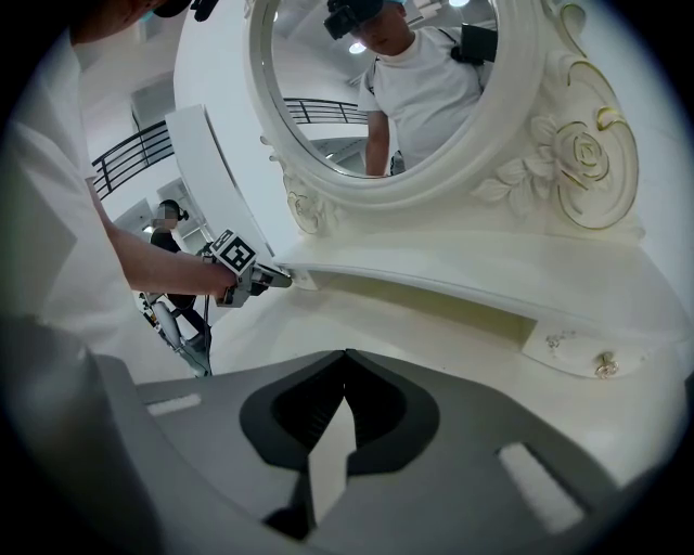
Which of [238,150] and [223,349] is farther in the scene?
[238,150]

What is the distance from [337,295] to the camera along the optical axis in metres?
0.38

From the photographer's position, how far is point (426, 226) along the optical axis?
237mm

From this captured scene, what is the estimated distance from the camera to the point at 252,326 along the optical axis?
1.337 feet

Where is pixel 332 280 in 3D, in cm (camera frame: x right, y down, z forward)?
(-3.8, 1.6, 44.3)

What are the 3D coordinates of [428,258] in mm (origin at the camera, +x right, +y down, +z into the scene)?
(109, -21, 203)

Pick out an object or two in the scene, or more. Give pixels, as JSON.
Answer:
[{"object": "oval mirror", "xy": [358, 87]}]

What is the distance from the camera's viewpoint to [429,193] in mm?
196

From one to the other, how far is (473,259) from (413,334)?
13.4 centimetres

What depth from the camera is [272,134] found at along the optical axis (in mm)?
325

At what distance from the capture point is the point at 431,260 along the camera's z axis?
19.8cm

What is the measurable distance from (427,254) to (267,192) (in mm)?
1104

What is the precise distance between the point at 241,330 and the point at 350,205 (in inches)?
17.38

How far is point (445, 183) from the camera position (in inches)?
6.95

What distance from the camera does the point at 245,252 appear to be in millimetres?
312

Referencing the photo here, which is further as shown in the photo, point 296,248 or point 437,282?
point 296,248

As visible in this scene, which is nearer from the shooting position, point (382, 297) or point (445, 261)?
point (445, 261)

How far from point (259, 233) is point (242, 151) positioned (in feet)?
1.85
